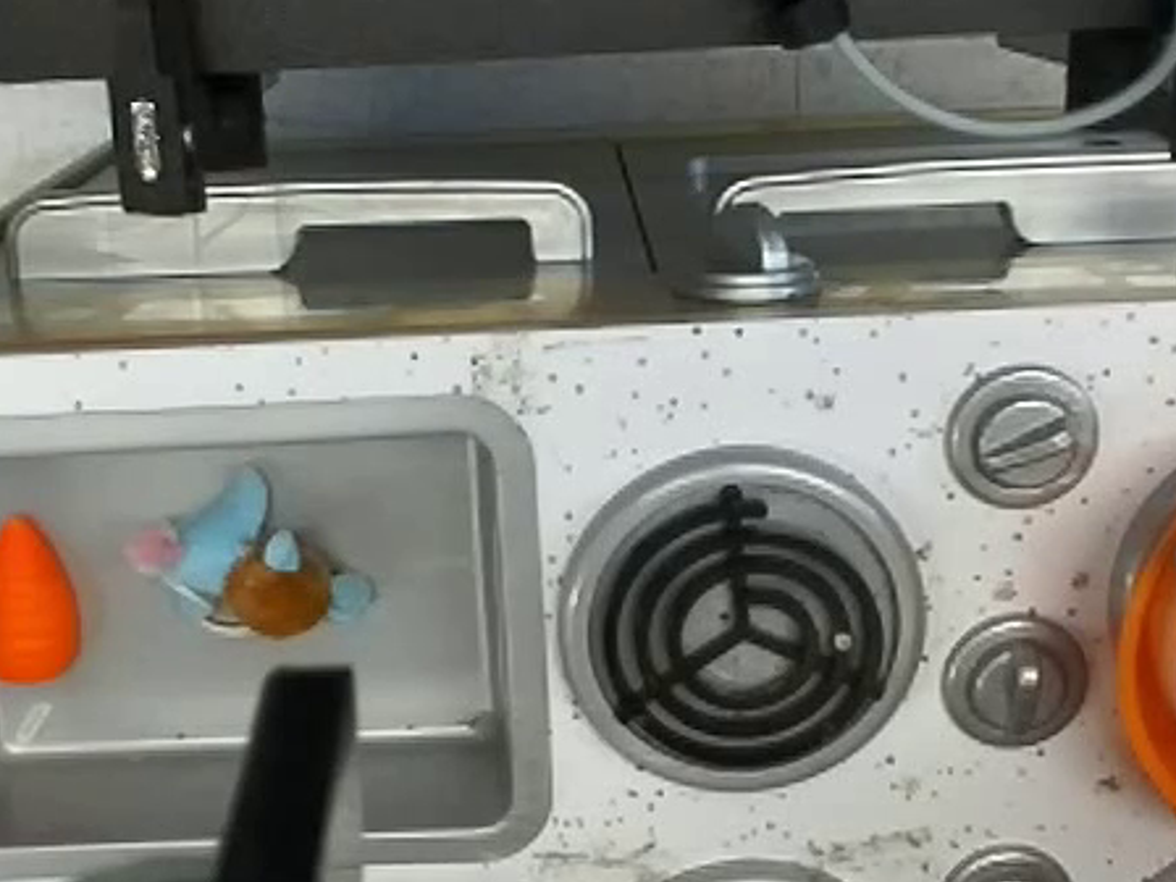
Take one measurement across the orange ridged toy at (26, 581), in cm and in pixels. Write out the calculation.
Actual span ≈ 7.4 cm
Endpoints: (26, 515), (26, 686)
Span in pixels = 686 - 515 = 171 px
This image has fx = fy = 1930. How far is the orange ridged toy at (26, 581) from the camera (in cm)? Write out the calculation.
Depth = focal length × actual span / span in pixels = 1930 × 7.4 / 171 = 83.5 cm
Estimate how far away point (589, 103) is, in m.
1.25
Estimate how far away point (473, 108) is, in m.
1.25
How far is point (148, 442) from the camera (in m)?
0.72
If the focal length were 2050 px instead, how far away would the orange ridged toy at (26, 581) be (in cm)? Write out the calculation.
Depth = focal length × actual span / span in pixels = 2050 × 7.4 / 171 = 88.7 cm
